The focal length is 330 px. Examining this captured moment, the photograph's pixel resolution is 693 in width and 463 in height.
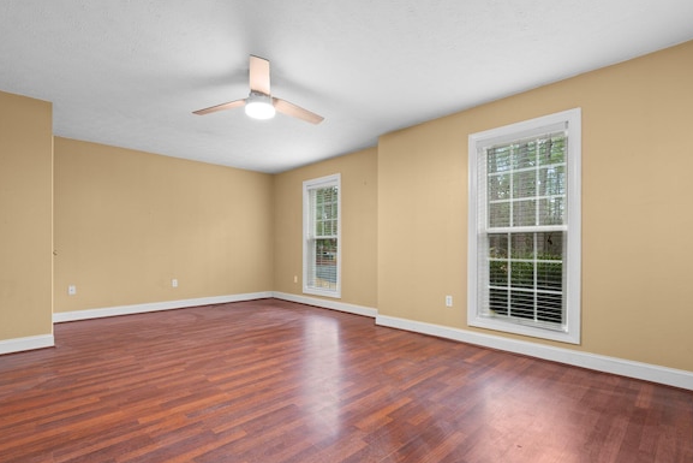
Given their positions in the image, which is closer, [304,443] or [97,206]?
[304,443]

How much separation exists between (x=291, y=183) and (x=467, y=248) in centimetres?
410

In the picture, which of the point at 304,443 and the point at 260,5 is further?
the point at 260,5

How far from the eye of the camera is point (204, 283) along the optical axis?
6.14m

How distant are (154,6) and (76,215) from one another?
3975 mm

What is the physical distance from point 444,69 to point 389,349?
275 cm

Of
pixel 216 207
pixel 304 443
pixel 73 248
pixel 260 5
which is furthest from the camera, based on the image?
pixel 216 207

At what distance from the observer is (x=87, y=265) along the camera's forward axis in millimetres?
4870

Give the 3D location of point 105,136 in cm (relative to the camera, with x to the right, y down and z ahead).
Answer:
(-344, -135, 474)

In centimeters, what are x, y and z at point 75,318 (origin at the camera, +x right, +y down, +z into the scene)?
(-393, 126, 473)

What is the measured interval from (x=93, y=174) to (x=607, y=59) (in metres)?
6.40

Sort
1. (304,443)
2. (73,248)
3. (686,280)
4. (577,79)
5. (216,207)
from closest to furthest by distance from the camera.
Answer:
(304,443)
(686,280)
(577,79)
(73,248)
(216,207)

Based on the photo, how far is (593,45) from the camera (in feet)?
8.75

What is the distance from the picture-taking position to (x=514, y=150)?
11.8 ft

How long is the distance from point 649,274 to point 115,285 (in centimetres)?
653

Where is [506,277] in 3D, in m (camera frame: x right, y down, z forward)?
(1.72, 0.50, 3.61)

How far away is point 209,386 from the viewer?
8.35ft

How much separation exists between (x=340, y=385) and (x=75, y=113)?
4.29 meters

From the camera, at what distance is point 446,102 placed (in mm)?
3700

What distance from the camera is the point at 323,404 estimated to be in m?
2.25

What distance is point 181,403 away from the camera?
2.26 m

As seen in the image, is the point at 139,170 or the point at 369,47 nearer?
the point at 369,47

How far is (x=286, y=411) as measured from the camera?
2147mm
